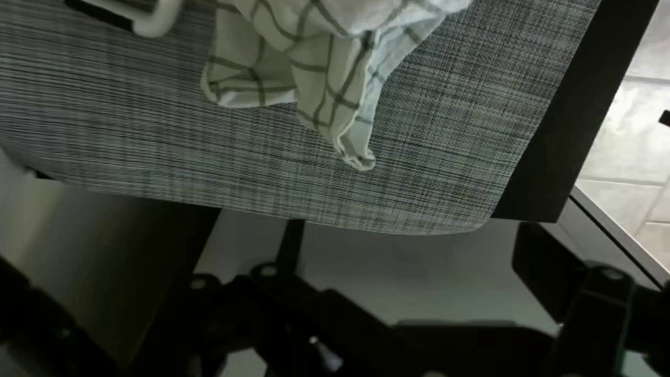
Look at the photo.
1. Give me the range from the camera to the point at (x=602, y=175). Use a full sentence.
Looking through the camera, the point at (x=602, y=175) is about 1.390 m away.
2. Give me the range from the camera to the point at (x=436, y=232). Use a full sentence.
Looking through the camera, the point at (x=436, y=232) is about 0.384 m away.
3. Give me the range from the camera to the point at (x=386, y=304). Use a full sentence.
Looking through the camera, the point at (x=386, y=304) is about 0.460 m away.
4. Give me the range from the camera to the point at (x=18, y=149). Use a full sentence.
Looking through the camera, the point at (x=18, y=149) is about 0.338 m away.
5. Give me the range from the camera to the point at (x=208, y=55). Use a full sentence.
Looking through the camera, the point at (x=208, y=55) is about 0.297 m away.
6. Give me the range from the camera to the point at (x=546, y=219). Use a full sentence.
Looking through the camera, the point at (x=546, y=219) is about 0.386 m away.
